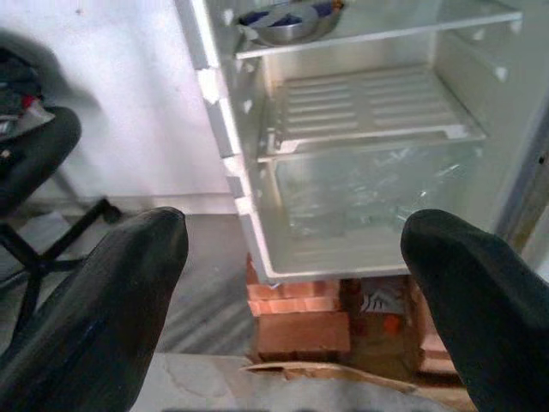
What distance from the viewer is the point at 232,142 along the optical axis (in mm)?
478

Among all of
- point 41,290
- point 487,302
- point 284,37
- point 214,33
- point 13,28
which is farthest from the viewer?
point 41,290

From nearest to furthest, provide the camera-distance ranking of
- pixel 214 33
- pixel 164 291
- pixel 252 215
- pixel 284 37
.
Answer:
pixel 164 291, pixel 214 33, pixel 284 37, pixel 252 215

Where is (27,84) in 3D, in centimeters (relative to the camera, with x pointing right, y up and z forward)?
(-57.5, 27.7, 80.7)

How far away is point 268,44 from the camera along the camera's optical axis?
0.472 metres

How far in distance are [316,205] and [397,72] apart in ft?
1.018

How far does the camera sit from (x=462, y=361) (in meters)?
0.075

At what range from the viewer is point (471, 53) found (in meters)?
0.562

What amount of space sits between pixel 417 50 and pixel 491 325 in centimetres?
75.9

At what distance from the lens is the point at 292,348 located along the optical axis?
2.489ft

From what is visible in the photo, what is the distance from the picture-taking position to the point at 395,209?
0.687 metres

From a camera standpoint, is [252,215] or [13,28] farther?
[13,28]

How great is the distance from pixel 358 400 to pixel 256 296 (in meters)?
0.297

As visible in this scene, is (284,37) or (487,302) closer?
(487,302)

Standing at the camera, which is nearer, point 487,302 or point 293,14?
point 487,302

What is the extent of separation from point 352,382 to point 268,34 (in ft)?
2.256

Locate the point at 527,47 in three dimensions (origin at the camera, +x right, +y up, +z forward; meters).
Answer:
(0.306, 0.192, 0.428)

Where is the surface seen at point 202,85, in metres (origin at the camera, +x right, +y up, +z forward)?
(-0.090, 0.143, 0.421)

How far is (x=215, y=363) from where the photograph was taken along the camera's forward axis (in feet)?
2.681

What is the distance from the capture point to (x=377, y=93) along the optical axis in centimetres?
65.2

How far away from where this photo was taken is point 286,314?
80.8 centimetres

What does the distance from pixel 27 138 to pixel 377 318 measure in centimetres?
90.1

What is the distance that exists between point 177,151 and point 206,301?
0.435 meters
